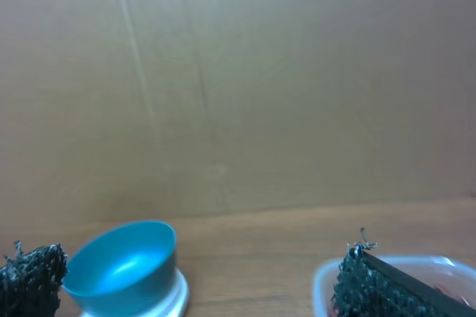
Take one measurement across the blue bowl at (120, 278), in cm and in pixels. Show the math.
Physical span: about 13.9 cm
Opposite edges: (73, 297), (175, 246)
Span in the image = sqrt((175 - 73)^2 + (297 - 246)^2) = 114 px
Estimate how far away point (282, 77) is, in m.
0.56
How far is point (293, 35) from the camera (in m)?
0.53
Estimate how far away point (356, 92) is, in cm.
53.0
